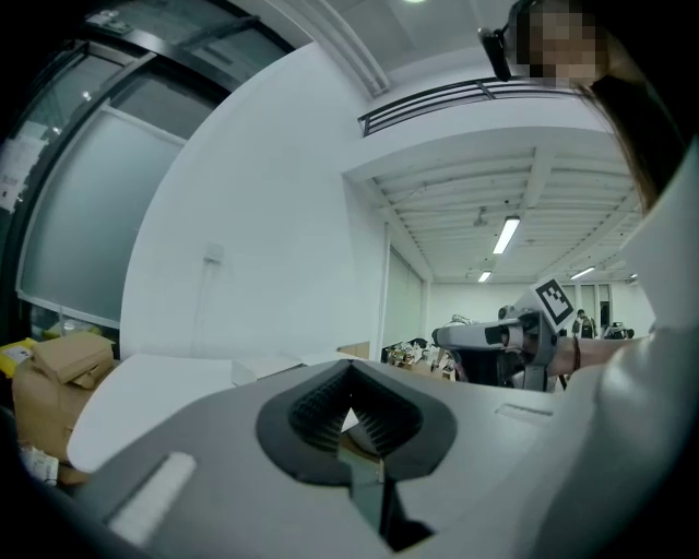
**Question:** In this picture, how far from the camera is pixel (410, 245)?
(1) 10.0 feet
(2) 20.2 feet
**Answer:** 1

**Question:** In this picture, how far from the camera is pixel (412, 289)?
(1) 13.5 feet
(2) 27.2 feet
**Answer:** 1

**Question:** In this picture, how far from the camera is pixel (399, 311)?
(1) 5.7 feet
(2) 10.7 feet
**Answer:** 2

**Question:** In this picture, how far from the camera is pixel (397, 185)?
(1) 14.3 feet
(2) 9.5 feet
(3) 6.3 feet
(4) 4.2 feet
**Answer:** 3

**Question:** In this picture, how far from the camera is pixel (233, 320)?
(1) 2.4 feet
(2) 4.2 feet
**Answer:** 1

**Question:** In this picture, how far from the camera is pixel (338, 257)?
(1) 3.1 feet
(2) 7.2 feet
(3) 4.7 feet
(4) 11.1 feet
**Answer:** 3

